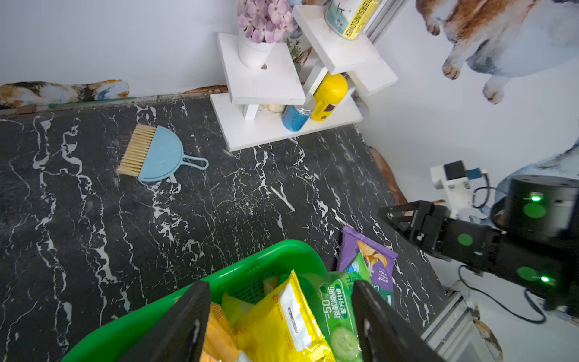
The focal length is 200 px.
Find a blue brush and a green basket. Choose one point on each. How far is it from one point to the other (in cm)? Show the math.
Blue brush: at (153, 156), depth ~ 41.7 cm
Green basket: at (238, 279), depth ~ 34.3 cm
Gap across the image ~ 27.8 cm
Depth gap = 41.7 - 34.3 = 7.4 cm
Straight-line distance = sqrt(gap across the image**2 + depth gap**2) = sqrt(27.8**2 + 7.4**2) = 28.8 cm
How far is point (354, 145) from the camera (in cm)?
64.2
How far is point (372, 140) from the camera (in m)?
0.709
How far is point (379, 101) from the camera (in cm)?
65.0
